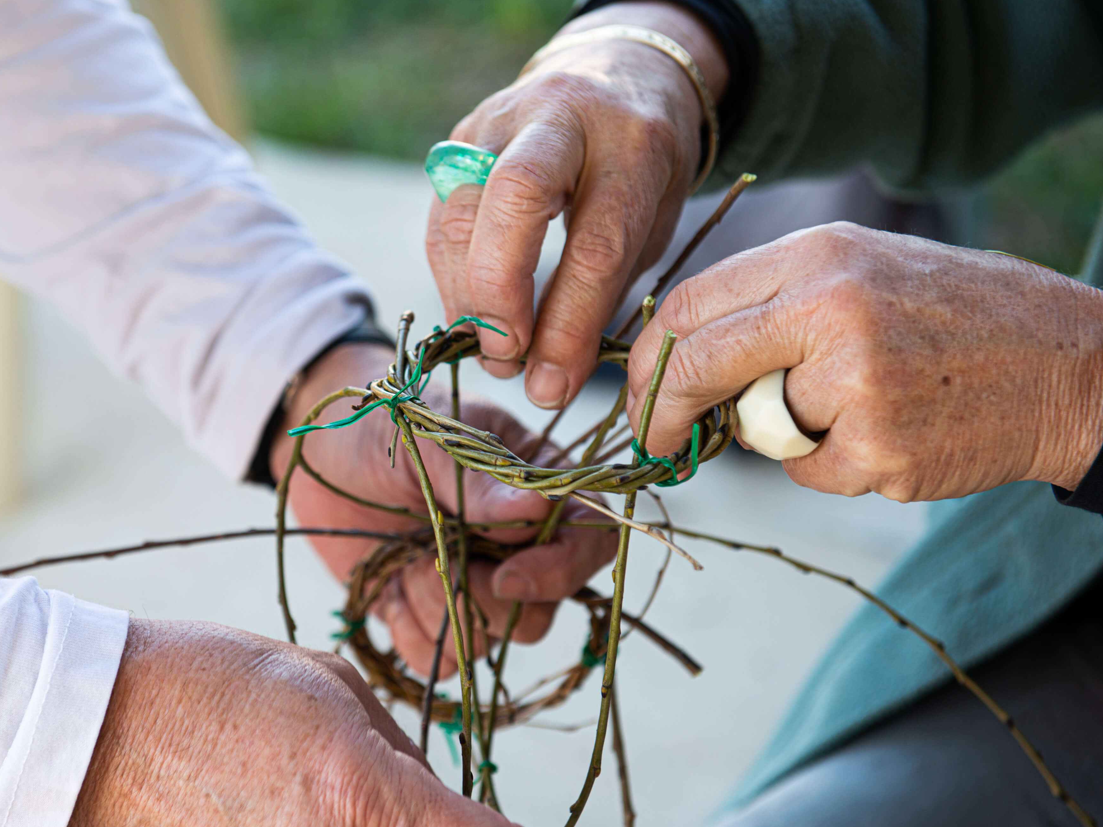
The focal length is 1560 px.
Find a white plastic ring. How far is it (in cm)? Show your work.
Position in the image: (771, 419)
Endpoints: (753, 383), (789, 458)
Span in the image = sqrt((789 - 753)**2 + (458 - 383)**2) = 83 px
Actual span ~ 2.2 cm
Distance from the camera = focal length * actual span / span in the image = 1560 * 2.2 / 83 = 41.3 cm
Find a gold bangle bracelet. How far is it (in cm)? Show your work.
Position in the image: (655, 45)
Endpoints: (567, 33), (718, 123)
Span in the image = sqrt((718 - 567)**2 + (123 - 33)**2) = 176 px
Actual span ~ 5.8 cm
Distance from the camera = focal length * actual span / span in the image = 1560 * 5.8 / 176 = 51.4 cm
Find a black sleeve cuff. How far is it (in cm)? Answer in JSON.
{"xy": [717, 24], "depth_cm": 53.4}
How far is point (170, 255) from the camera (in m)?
0.581
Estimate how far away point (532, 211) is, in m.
0.452
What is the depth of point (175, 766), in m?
0.407
